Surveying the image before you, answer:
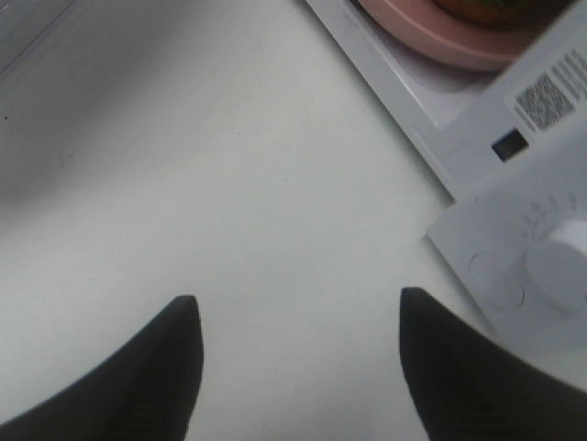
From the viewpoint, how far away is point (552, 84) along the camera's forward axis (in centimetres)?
18.9

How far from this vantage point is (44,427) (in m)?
0.063

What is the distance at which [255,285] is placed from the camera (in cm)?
28.0

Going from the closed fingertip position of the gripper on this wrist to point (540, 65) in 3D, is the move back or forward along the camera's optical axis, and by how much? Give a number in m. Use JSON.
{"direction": "forward", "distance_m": 0.069}

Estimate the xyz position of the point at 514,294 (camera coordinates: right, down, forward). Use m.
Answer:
(0.129, 0.053, 0.272)

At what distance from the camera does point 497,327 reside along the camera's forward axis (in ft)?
0.988

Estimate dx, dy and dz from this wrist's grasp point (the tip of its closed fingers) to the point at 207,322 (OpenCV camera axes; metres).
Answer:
(-0.050, 0.038, 0.145)

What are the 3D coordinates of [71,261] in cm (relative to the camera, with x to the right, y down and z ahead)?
(-12.4, 3.2, 25.9)

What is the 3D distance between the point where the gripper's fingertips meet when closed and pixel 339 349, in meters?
0.172

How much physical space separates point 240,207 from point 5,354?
0.148 meters

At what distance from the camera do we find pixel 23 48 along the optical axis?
11.51 inches

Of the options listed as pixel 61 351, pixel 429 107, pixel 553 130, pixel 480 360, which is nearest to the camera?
pixel 480 360

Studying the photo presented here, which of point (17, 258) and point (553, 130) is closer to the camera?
point (553, 130)

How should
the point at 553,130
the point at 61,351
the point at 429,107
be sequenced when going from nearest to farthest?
the point at 553,130
the point at 61,351
the point at 429,107

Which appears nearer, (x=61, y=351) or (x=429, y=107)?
(x=61, y=351)

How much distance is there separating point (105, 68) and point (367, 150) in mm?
186

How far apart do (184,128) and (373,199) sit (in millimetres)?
137

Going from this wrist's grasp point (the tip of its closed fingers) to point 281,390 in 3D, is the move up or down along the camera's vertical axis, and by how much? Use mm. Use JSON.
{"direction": "down", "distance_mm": 75}

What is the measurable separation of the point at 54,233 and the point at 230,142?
11.9 cm

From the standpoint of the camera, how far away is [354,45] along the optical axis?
11.80 inches

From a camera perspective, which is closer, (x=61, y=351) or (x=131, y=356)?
(x=131, y=356)

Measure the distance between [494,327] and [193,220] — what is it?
20.9 cm

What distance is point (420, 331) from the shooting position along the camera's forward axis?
10.3 cm

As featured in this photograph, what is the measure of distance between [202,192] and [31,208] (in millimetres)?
96

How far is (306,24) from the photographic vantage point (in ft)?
1.157

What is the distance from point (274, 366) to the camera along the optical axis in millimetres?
267

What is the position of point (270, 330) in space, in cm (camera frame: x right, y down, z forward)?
(-1.4, 7.5, 27.3)
